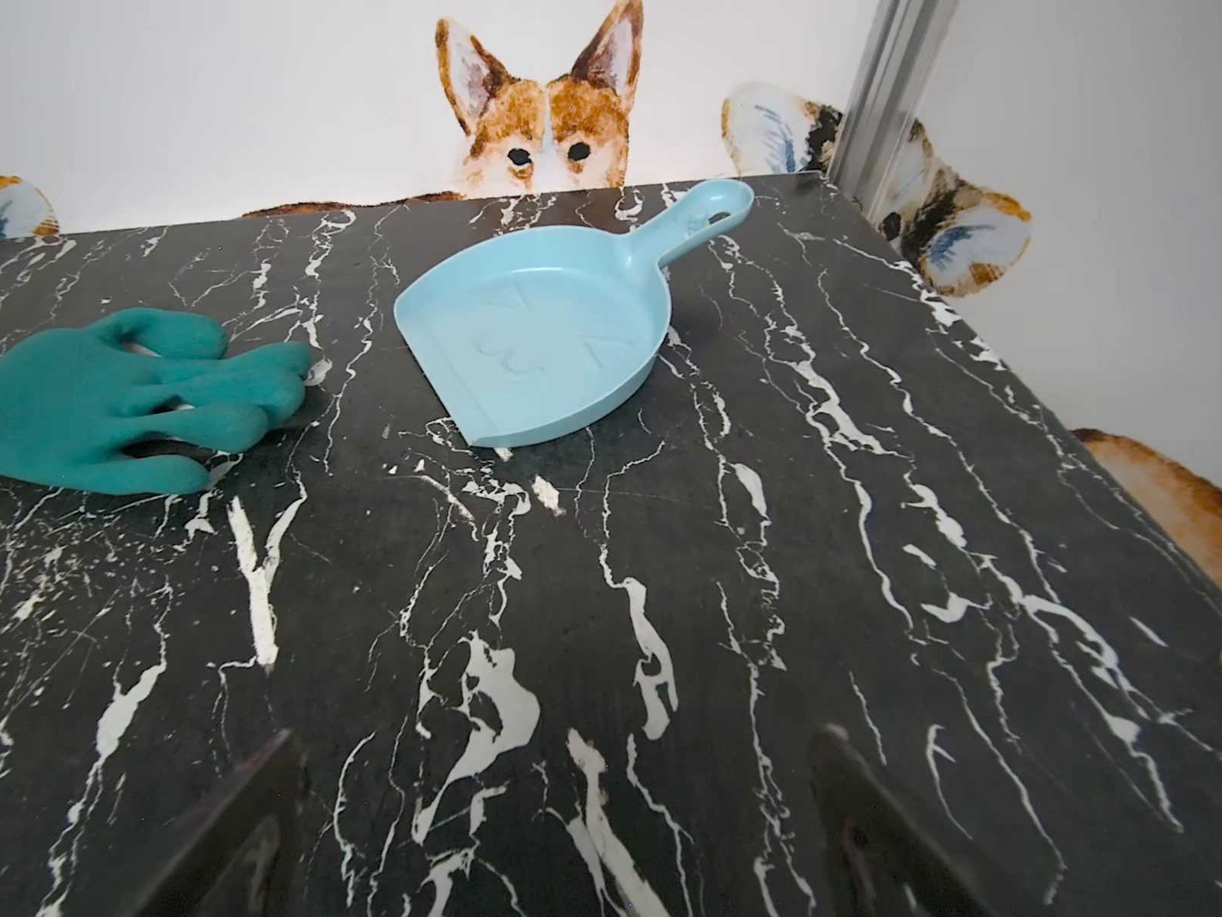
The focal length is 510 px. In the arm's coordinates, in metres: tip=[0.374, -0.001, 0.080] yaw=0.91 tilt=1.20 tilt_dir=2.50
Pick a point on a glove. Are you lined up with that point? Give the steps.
Glove: pixel (36, 415)
Where the gripper would land if lowered vertically: (574, 833)
Error right in the image ≈ -0.244 m
Error up in the image ≈ 0.143 m
Image right, in the arm's axes = (cos(yaw), sin(yaw)) = (cos(0.91), sin(0.91)) = (0.614, 0.790)
Image up, in the arm's axes = (-sin(yaw), cos(yaw)) = (-0.790, 0.614)
Move = error right × image right + error up × image up = -0.244 × (0.614, 0.790) + 0.143 × (-0.790, 0.614) = (-0.263, -0.105) m
Goal = tip + move = (0.374, -0.001) + (-0.263, -0.105) = (0.111, -0.106) m
Distance to move = √((-0.263)² + (-0.105)²) = 0.283 m
Lined up (within 0.02 m)? 0.283 ≥ 0.02, so no
